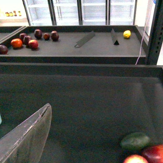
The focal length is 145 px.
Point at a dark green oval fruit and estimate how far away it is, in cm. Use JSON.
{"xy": [135, 141], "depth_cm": 46.9}
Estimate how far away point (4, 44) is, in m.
1.189
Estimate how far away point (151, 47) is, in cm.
81.1
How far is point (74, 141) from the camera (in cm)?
51.7
